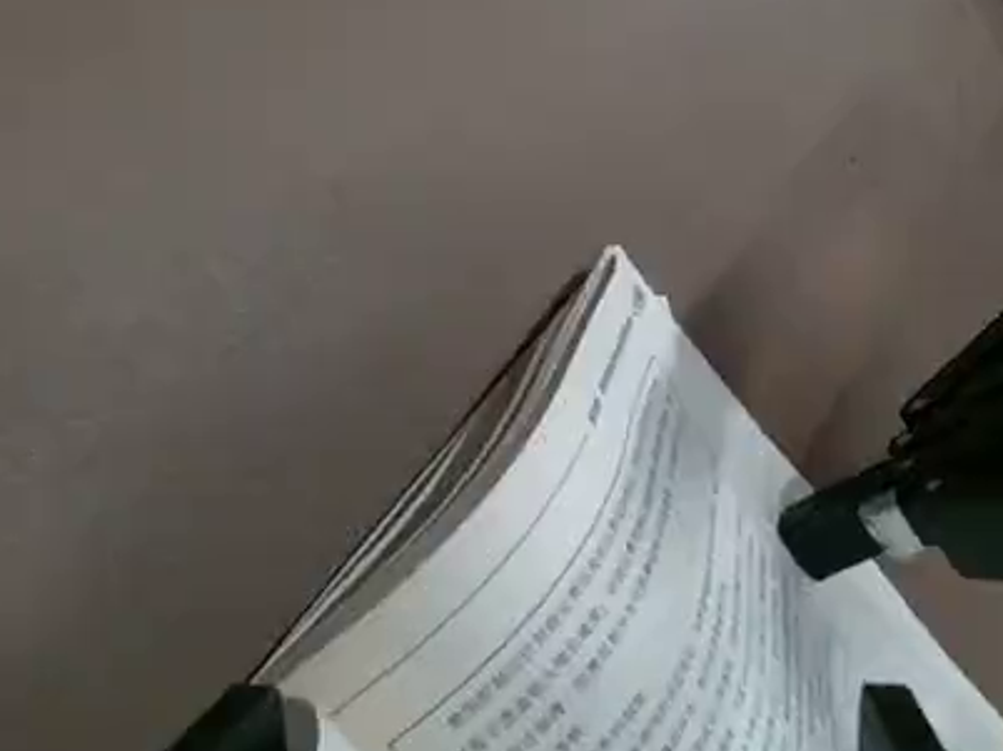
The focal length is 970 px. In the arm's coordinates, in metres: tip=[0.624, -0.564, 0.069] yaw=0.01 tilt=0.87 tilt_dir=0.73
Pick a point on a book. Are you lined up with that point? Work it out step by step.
Book: at (585, 682)
Where the gripper would land, going straight down: (442, 710)
Error right in the image ≈ 0.031 m
Error up in the image ≈ 0.007 m
Image right, in the arm's axes = (cos(yaw), sin(yaw)) = (cos(0.01), sin(0.01)) = (1.000, 0.010)
Image up, in the arm's axes = (-sin(yaw), cos(yaw)) = (-0.010, 1.000)
Move = error right × image right + error up × image up = 0.031 × (1.000, 0.010) + 0.007 × (-0.010, 1.000) = (0.031, 0.007) m
New position = tip + move = (0.624, -0.564) + (0.031, 0.007) = (0.655, -0.557) m
Length of the move = √(0.031² + 0.007²) = 0.032 m
Lined up (within 0.02 m)? 0.032 ≥ 0.02, so no
